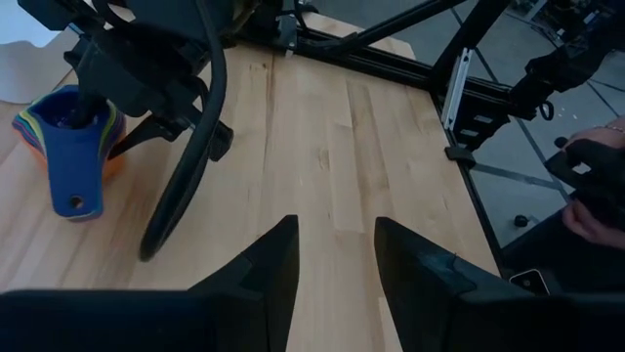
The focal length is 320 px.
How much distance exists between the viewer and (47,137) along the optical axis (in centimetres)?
25.9

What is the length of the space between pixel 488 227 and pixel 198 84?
0.450 metres

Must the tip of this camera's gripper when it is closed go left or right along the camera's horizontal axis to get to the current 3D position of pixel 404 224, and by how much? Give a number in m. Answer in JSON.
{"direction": "right", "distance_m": 0.112}

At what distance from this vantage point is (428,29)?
10.373 feet

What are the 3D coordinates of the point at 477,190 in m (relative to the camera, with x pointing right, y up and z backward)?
(0.271, -0.018, -0.525)

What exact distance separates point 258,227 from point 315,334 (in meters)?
0.127

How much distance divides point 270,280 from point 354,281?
1.030ft

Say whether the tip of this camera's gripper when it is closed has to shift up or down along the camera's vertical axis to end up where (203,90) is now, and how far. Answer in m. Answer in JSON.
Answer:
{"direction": "up", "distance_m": 0.090}

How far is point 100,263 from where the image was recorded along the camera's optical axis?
0.934 ft

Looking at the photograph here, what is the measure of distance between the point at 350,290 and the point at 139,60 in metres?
0.291

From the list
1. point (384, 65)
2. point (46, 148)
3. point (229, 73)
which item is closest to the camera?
point (46, 148)

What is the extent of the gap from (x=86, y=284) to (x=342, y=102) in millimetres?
430

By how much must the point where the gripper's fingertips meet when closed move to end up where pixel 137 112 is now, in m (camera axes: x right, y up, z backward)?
(-0.135, 0.066, -0.111)

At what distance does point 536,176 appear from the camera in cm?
225.7

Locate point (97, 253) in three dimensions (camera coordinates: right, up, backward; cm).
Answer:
(-20.0, -6.8, -28.8)

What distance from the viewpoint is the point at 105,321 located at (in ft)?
0.116

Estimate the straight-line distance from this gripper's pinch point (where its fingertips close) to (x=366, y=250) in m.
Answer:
0.289

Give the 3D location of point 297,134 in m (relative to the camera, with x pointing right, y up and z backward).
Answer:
(-0.025, 0.065, -0.464)

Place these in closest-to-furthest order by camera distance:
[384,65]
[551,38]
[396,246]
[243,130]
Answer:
[396,246], [243,130], [384,65], [551,38]

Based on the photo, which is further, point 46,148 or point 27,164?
point 27,164

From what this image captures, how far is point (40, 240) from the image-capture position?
0.280m

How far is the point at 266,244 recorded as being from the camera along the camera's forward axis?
0.080 metres

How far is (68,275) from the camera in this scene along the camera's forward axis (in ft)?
0.891

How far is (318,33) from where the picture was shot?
619 mm

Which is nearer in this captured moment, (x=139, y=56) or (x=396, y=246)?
(x=396, y=246)

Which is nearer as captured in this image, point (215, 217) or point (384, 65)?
point (215, 217)

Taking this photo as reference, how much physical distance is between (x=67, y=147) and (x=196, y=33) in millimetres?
165
